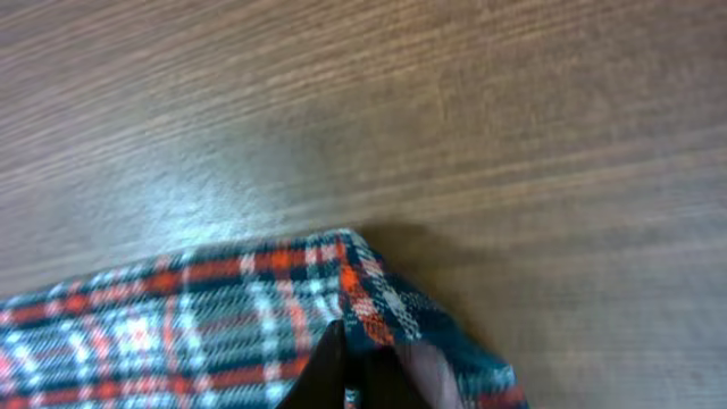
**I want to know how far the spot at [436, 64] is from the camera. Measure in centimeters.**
I'd say 11.0 centimetres.

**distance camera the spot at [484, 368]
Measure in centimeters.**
I'd estimate 10.3 centimetres.

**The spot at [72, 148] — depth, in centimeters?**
The depth is 15.1 centimetres.

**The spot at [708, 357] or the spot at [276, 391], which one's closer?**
The spot at [708, 357], I think.

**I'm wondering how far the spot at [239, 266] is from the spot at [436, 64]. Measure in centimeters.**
My estimate is 9.1 centimetres.

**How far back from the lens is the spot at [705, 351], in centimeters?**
9.4 centimetres or so.

